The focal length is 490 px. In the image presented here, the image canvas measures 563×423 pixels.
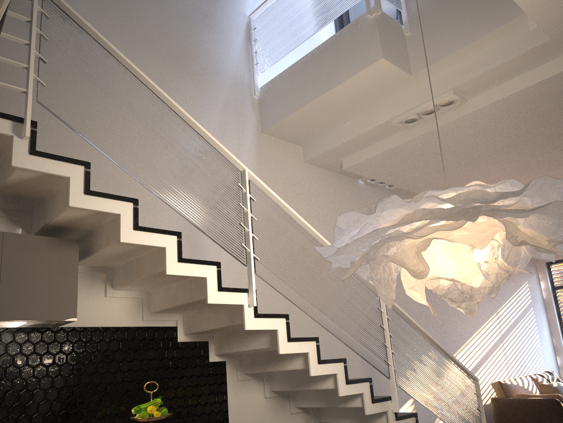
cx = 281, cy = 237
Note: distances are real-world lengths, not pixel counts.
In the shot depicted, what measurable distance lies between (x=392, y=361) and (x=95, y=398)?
7.79 feet

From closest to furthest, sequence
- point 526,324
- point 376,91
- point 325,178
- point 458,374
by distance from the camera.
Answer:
point 376,91, point 458,374, point 325,178, point 526,324

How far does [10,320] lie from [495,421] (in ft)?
20.5

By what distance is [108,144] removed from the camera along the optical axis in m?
2.86

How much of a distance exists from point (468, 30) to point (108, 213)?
3180mm

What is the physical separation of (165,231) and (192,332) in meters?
1.13

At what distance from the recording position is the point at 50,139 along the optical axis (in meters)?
3.60

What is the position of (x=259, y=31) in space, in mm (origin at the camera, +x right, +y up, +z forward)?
(-236, 2251, 5299)

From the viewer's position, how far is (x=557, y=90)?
4.16 meters

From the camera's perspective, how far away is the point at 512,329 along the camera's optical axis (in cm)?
815

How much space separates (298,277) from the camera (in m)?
3.65

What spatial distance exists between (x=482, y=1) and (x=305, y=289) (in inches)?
107

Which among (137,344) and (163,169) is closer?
(163,169)

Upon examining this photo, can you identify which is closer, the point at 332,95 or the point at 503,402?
the point at 332,95

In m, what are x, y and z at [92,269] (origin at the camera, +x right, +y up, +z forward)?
(-1.38, -0.22, 3.55)

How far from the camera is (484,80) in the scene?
163 inches

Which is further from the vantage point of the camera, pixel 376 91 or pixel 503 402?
pixel 503 402

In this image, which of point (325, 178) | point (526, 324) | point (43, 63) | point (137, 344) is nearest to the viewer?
point (43, 63)

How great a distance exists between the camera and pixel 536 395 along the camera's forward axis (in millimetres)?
6390

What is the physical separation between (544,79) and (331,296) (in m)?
2.47

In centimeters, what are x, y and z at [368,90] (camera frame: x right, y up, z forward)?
(80, 137, 452)

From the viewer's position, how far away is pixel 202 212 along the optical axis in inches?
126

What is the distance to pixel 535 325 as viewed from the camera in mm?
8863
